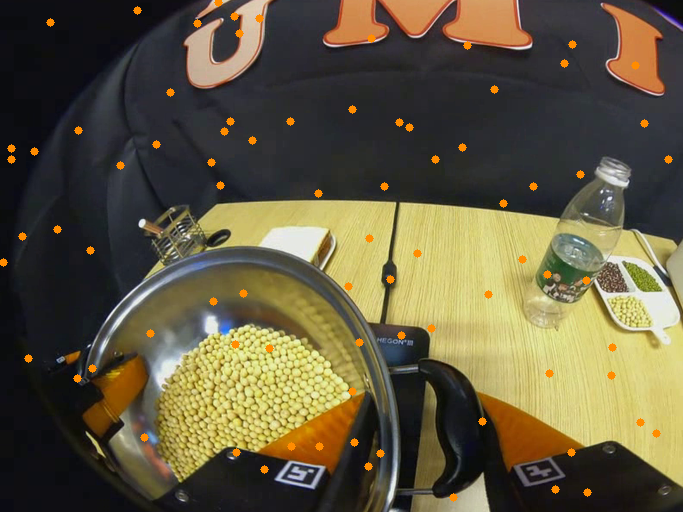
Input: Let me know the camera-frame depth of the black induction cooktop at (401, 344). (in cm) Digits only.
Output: 18.4
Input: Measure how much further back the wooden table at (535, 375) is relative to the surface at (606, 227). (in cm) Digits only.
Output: 5.0
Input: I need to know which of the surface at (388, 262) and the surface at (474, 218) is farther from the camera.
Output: surface at (474, 218)
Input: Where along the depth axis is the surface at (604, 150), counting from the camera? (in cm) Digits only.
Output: 28.6
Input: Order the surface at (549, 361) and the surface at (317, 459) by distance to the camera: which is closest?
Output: surface at (317, 459)
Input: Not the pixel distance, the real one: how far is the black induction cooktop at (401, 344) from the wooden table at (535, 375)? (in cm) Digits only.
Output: 13.5
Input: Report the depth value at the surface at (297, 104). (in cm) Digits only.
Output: 42.7
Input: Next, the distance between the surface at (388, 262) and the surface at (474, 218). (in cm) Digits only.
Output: 18.8
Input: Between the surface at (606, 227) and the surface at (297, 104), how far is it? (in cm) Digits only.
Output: 49.7
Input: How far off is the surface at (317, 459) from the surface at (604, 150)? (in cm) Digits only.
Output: 59.0
